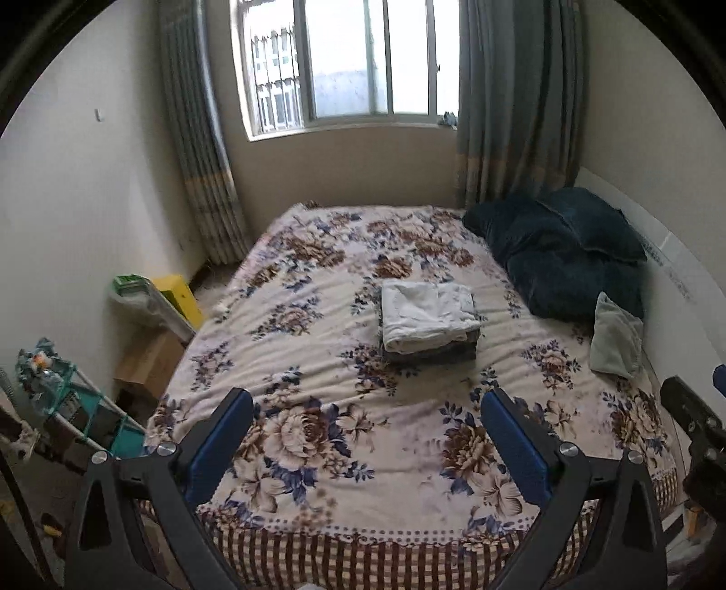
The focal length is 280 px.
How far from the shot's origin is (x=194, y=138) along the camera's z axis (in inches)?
52.07

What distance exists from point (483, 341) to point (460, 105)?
1.285 m

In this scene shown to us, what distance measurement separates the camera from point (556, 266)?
2.681 feet

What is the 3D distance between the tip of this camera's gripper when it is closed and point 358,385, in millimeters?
609

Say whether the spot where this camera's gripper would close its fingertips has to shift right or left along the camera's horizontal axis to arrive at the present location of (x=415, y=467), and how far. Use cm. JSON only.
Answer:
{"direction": "right", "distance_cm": 11.4}

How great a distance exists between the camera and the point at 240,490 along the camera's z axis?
1.638 ft

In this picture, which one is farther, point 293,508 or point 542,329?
point 542,329

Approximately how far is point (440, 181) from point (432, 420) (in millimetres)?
1468

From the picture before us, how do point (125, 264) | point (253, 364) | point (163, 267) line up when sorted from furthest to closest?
point (163, 267), point (125, 264), point (253, 364)

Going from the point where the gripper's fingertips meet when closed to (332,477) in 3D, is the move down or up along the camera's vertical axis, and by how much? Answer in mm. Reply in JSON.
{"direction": "down", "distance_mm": 343}

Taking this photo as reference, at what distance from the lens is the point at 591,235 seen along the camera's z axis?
2.521 ft

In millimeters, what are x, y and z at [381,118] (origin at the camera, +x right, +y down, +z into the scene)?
(108, -1174, 1449)

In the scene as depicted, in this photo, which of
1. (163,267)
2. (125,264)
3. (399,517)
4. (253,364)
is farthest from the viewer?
(163,267)

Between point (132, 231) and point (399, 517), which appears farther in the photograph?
point (132, 231)

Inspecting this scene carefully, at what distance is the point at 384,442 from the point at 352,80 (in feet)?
6.151

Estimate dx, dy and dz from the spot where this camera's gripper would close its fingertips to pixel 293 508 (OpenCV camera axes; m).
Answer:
(-0.154, 0.401, 0.345)

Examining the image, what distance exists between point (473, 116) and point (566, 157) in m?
0.638

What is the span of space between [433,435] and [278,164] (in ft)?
5.805

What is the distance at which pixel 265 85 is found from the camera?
136.3 centimetres

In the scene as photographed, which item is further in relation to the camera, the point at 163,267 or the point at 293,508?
the point at 163,267

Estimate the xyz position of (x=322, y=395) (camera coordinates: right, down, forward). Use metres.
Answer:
(-0.109, 0.229, 0.694)

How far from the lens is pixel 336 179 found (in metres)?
1.665

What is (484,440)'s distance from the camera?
57.8 centimetres

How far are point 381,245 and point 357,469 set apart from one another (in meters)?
0.938

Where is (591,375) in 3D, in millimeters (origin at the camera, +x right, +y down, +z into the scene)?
(733, 219, 661)

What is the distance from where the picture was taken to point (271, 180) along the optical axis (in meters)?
1.702

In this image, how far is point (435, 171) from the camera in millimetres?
1546
